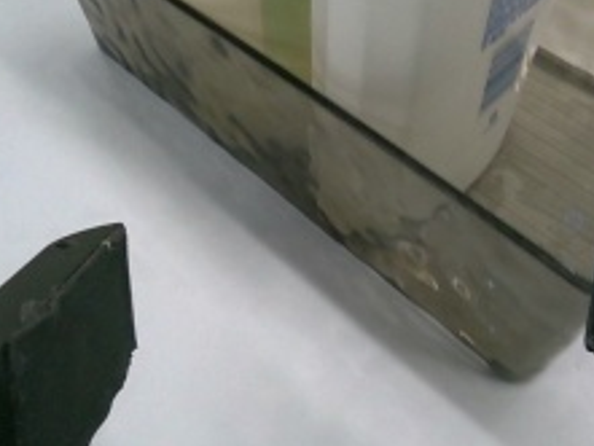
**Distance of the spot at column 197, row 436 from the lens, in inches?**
7.7in

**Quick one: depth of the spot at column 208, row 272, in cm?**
22.8cm

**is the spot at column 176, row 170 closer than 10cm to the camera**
no

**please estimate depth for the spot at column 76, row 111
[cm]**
27.6cm

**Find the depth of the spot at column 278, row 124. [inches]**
7.9in

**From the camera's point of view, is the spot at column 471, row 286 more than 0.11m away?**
yes

